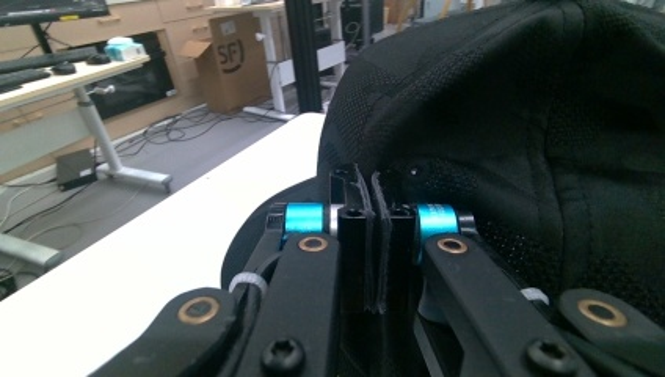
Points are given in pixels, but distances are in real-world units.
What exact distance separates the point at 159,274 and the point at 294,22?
128.8 cm

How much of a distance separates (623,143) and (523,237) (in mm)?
44

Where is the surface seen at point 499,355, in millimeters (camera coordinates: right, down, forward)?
(24, 24, 48)

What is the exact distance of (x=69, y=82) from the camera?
1.208m

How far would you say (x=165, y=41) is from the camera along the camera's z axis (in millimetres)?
2509

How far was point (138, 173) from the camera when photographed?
180.6 cm

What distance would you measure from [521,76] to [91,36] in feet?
8.996

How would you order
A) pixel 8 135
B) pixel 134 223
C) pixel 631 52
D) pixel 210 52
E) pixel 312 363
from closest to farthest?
pixel 312 363
pixel 631 52
pixel 134 223
pixel 8 135
pixel 210 52

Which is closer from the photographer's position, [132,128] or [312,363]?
[312,363]

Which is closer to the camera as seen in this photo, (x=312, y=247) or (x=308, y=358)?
(x=308, y=358)

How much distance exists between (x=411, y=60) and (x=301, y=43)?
144.5 cm

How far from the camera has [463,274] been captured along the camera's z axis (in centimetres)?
6.7

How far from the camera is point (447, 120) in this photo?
102 millimetres

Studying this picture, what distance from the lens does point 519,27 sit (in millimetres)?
92

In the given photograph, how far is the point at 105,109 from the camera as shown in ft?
7.716

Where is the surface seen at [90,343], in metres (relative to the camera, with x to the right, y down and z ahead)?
(-0.217, 0.138, 0.302)

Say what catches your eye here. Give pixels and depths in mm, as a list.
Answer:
- black cap [532,124]: 105 mm

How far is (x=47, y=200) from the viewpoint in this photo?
177.4 cm
